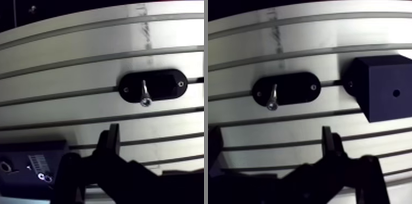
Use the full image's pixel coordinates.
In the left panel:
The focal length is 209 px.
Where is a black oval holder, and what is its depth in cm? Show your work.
Location: (153, 87)
Edge pixels: (118, 91), (188, 83)
Apparent size = sqrt((188 - 118)^2 + (91 - 83)^2) = 70 px
Physical size ≈ 10.5 cm
Distance = focal length * physical size / apparent size = 209 * 10.5 / 70 = 31.4 cm
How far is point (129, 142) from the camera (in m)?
0.363
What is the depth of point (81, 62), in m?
0.308
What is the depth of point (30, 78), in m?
0.309
